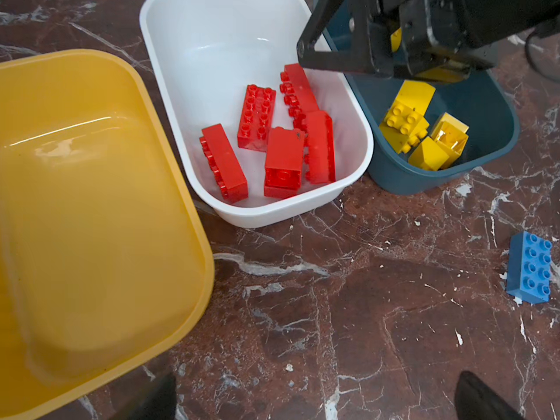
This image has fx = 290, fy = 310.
[request] Going by the picture, should the yellow tub at pixel (59, 265) be shifted right or left to make it less off-centre?
[reply] right
[request] If the left half of the photo were blacked out, could you still see the long blue lego at pixel (527, 285)?
[reply] yes
